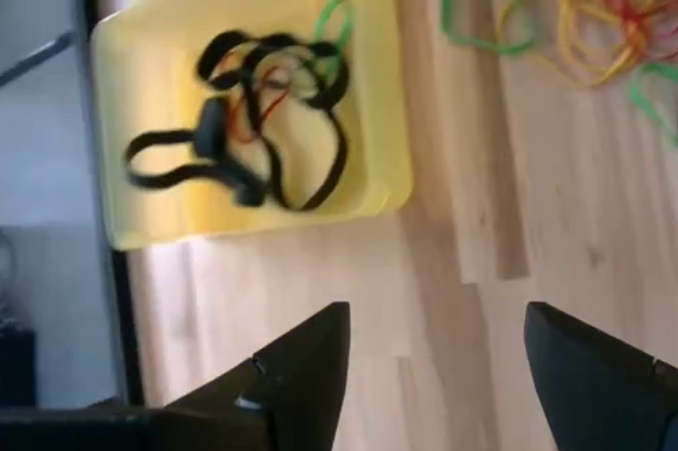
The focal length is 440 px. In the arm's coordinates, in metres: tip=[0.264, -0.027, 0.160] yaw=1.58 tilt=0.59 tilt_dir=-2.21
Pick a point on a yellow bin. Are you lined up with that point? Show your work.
Yellow bin: pixel (150, 40)
Spot straight below the gripper: (563, 279)
Offset right in the picture ≈ -0.332 m
Offset up in the picture ≈ 0.200 m
Picture right, in the arm's axes = (cos(yaw), sin(yaw)) = (cos(1.58), sin(1.58)) = (-0.009, 1.000)
Picture up, in the arm's axes = (-sin(yaw), cos(yaw)) = (-1.000, -0.009)
Move = offset right × picture right + offset up × picture up = -0.332 × (-0.009, 1.000) + 0.200 × (-1.000, -0.009) = (-0.197, -0.334) m
Goal = tip + move = (0.264, -0.027) + (-0.197, -0.334) = (0.067, -0.361) m
Distance to move = √((-0.197)² + (-0.334)²) = 0.388 m
Lined up (within 0.02 m)? 0.388 ≥ 0.02, so no
